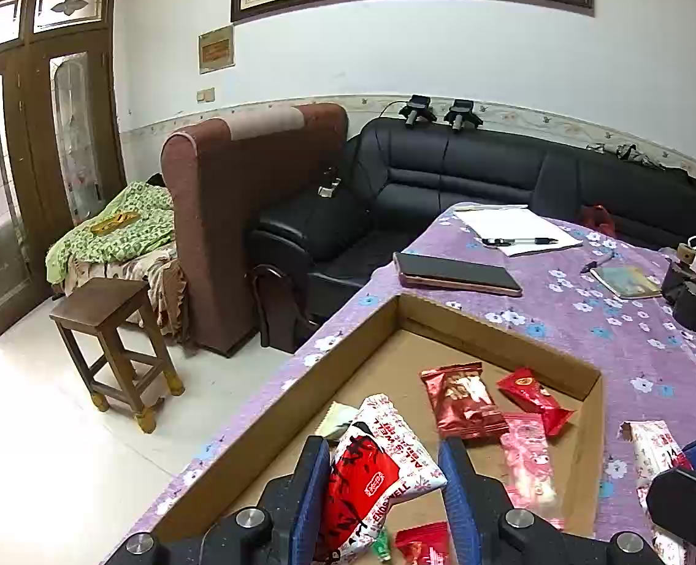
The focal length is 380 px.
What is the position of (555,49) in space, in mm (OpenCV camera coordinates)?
(874, -1106, 1274)

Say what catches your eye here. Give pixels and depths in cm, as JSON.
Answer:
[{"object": "packet", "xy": [370, 477], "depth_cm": 9.6}, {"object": "box", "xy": [593, 415], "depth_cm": 23.5}]

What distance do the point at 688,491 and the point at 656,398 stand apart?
1.015ft

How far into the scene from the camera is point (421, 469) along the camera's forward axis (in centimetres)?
9.5

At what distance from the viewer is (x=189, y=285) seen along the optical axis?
1377 mm

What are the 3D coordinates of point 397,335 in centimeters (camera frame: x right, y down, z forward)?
(4.7, 5.0, 35.4)

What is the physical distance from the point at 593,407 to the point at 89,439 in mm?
1571

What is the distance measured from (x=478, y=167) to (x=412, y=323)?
4.201ft

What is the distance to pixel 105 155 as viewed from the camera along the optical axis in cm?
253.5

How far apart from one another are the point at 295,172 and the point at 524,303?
1.302 metres

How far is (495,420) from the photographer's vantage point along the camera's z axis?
239 millimetres

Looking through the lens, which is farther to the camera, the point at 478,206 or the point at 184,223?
the point at 184,223

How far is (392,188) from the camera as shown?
5.212 ft

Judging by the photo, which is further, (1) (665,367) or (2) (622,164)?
(2) (622,164)

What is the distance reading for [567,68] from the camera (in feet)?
4.217

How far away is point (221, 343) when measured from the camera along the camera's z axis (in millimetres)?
1459

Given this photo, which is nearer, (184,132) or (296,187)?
(184,132)

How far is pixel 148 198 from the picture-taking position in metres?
2.163
